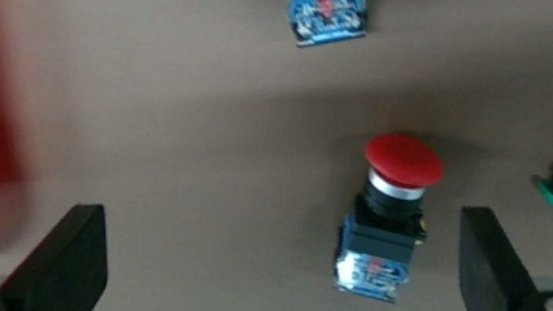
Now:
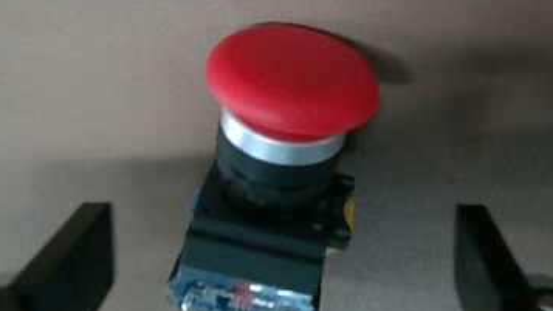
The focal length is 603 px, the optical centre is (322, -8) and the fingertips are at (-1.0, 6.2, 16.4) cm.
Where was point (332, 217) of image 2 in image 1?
[415, 227]
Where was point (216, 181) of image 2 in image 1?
[365, 207]
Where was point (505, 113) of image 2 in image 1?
[496, 178]
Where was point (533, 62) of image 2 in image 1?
[511, 154]
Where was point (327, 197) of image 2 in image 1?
[412, 218]
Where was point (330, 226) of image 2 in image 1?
[416, 231]
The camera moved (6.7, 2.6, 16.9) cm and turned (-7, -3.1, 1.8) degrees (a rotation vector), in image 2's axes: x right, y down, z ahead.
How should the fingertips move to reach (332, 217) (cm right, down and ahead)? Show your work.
In image 1: (415, 227)
Lens distortion: small
Corrected for the turn = (415, 227) rotated by (7, 3.1, -1.8) degrees = (451, 144)
Shift in x = 451 − 332 = 119 px
Pixels from centre = 451 − 322 = 129 px
Depth = (focal length × move right − pixels from centre × move ahead) / shift = (603 × 6.7 − 129 × 16.9) / 119 = (4040.1 − 2180.1) / 119 = 1860 / 119 = 15.6 cm
Right of the camera = (x − centre x) × depth / focal length = (332 − 322) × 15.6 / 603 = 0.3 cm
Down from the camera = (y − centre y) × depth / focal length = (217 − (-8)) × 15.6 / 603 = 5.8 cm
Offset = (right, down, depth) − fingertips = (0.3, 5.8, 15.6) − (-1.0, 6.2, 16.4) = (1.3, -0.4, -0.8) cm
If I closed now, would that point be between the fingertips? yes
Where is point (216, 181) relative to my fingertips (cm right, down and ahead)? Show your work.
In image 1: (365, 207)
Lens distortion: small
Corrected for the turn = (365, 207) rotated by (7, 3.1, -1.8) degrees = (401, 126)
Shift in x = 401 − 216 = 185 px
Pixels from centre = 401 − 322 = 79 px
Depth = (focal length × move right − pixels from centre × move ahead) / shift = (603 × 6.7 − 79 × 16.9) / 185 = (4040.1 − 1335.1) / 185 = 2705 / 185 = 14.6 cm
Right of the camera = (x − centre x) × depth / focal length = (216 − 322) × 14.6 / 603 = -2.6 cm
Down from the camera = (y − centre y) × depth / focal length = (181 − (-8)) × 14.6 / 603 = 4.6 cm
Offset = (right, down, depth) − fingertips = (-2.6, 4.6, 14.6) − (-1.0, 6.2, 16.4) = (-1.6, -1.6, -1.8) cm
If I closed now, would that point be between the fingertips? maybe
